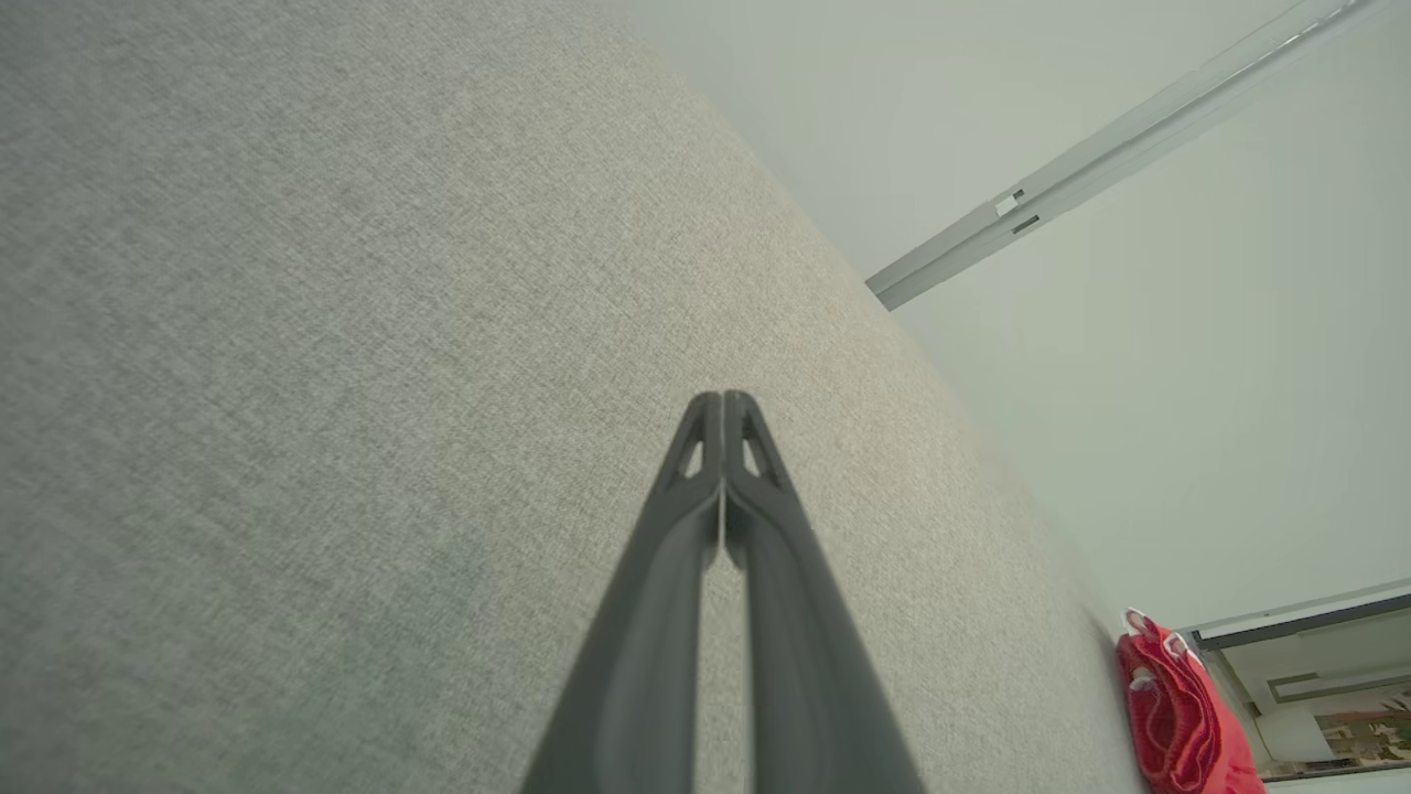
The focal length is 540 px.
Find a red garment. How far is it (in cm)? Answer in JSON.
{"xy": [1187, 737], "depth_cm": 35.3}
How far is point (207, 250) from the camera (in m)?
0.119
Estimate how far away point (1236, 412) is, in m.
0.741
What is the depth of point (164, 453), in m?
0.103
